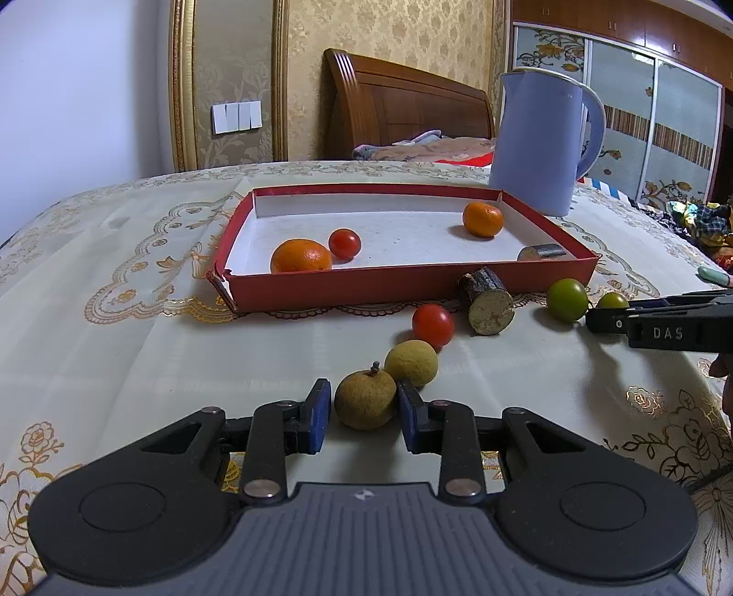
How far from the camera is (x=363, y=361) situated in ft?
0.64

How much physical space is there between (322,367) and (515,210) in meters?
0.33

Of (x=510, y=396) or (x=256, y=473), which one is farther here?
(x=510, y=396)

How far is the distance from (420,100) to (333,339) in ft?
5.66

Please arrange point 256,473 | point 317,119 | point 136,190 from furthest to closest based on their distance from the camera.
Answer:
point 317,119 → point 136,190 → point 256,473

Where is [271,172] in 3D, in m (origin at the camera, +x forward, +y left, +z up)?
(0.573, 0.165, 0.238)

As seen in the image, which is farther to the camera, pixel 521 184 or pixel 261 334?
pixel 521 184

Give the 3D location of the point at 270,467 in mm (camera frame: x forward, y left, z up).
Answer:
(67, 20, -36)

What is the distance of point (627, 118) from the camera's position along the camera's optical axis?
2217mm

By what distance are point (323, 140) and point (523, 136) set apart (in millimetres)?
980

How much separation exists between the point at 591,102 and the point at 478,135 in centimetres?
200.7

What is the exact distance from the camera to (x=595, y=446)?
6.4 centimetres

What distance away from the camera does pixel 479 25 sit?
1881 mm

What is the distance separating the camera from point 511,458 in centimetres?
7.7

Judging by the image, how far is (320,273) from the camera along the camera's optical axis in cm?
21.1

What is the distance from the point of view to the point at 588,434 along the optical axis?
149 millimetres

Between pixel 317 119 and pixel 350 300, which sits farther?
pixel 317 119

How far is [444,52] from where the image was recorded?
166.9cm

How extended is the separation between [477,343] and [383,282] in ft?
0.24

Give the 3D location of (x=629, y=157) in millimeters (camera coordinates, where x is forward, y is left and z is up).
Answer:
(2389, -2648, 1453)

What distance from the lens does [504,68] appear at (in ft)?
7.79

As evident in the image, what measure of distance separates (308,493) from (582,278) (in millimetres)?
308

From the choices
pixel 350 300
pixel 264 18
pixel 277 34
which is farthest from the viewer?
pixel 277 34
